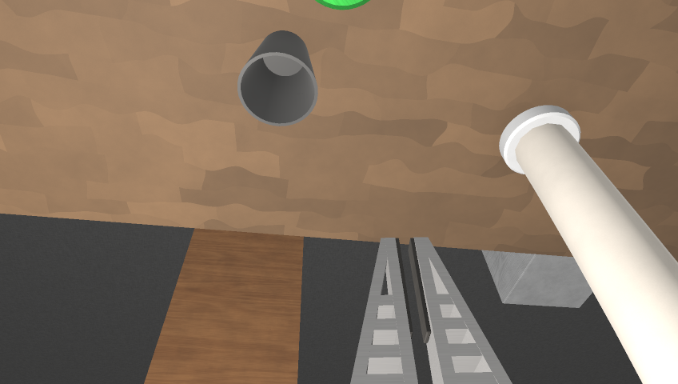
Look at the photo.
Distance from the fingertips to the cup: 35.1 cm.
The side offset from the fingertips to the spot at [502, 13] works out to 15.0 cm right.
Measured left/right from the fingertips, the spot at [166, 142] sits 22.3 cm left.
Along the camera's viewing axis, the spot at [502, 13] is 42.0 cm out.
The gripper's remaining advance to be level with the spot at [166, 142] is 32.5 cm.
